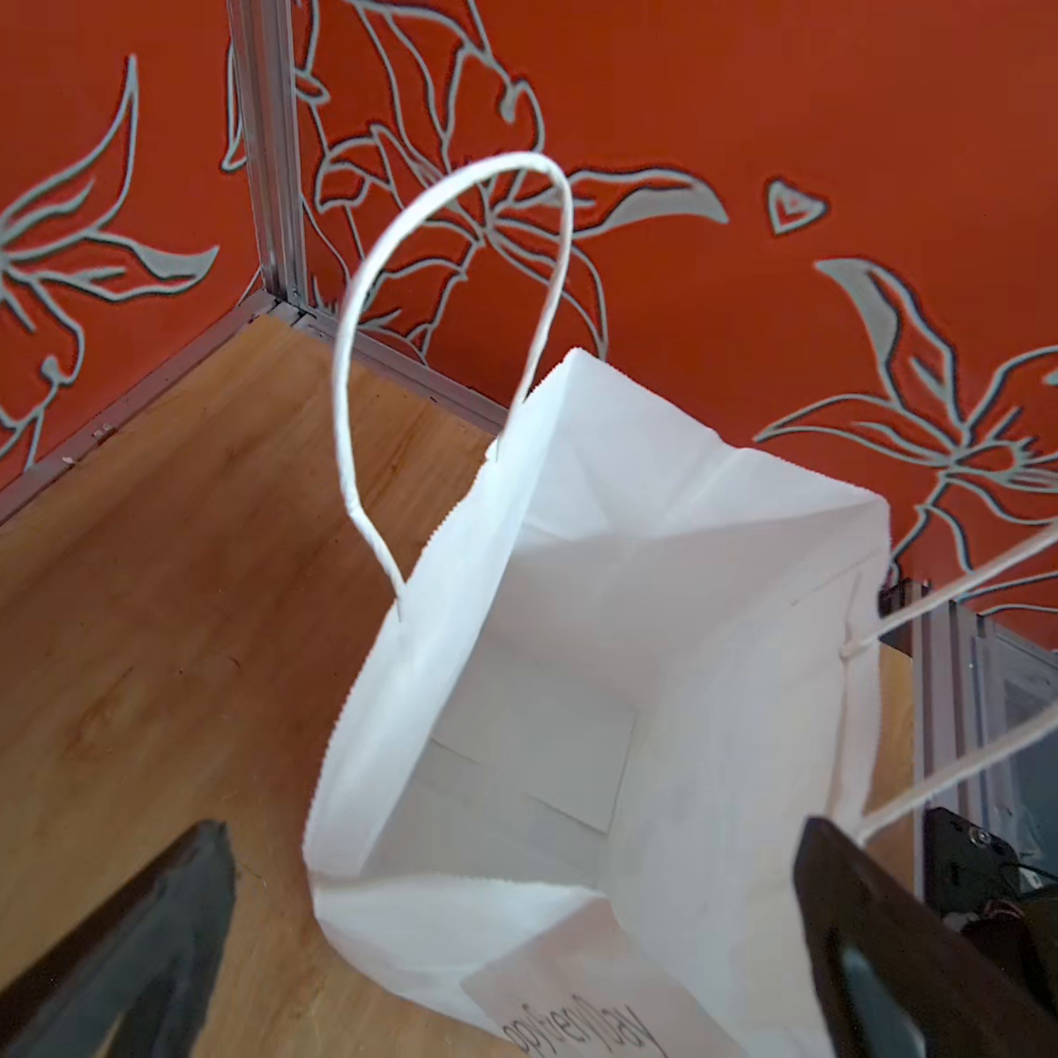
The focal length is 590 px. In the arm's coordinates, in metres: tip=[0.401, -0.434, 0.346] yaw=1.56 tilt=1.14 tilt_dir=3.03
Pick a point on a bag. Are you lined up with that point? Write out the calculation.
Bag: at (614, 703)
Where the gripper would land if it went straight down: (399, 959)
Offset right in the picture: about 0.150 m
Offset up in the picture: about 0.154 m
Picture right, in the arm's axes = (cos(yaw), sin(yaw)) = (cos(1.56), sin(1.56)) = (0.011, 1.000)
Picture up, in the arm's axes = (-sin(yaw), cos(yaw)) = (-1.000, 0.011)
Move = offset right * picture right + offset up * picture up = 0.150 * (0.011, 1.000) + 0.154 * (-1.000, 0.011) = (-0.152, 0.152) m
New position = tip + move = (0.401, -0.434) + (-0.152, 0.152) = (0.249, -0.282) m
Length of the move = sqrt((-0.152)^2 + 0.152^2) = 0.215 m
Lined up (within 0.02 m)? 0.215 >= 0.02, so no
